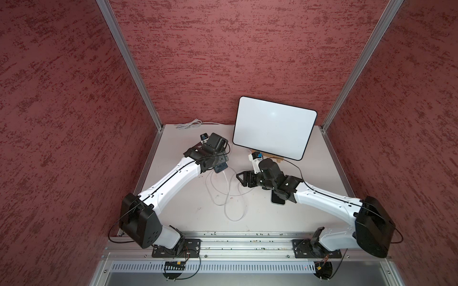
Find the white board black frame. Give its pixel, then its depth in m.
(278, 129), 0.918 m
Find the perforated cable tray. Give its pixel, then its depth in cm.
(150, 267), 70.9 cm
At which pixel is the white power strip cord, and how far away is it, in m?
(196, 121), 1.220 m
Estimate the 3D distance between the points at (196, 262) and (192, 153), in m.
0.489
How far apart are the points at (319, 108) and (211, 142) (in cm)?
87.0
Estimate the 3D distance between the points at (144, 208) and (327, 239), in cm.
60.1
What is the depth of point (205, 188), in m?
0.938
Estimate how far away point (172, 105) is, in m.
1.140
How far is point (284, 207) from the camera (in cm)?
87.0
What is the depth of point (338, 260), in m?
0.731
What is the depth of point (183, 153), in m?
0.571
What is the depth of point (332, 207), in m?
0.483
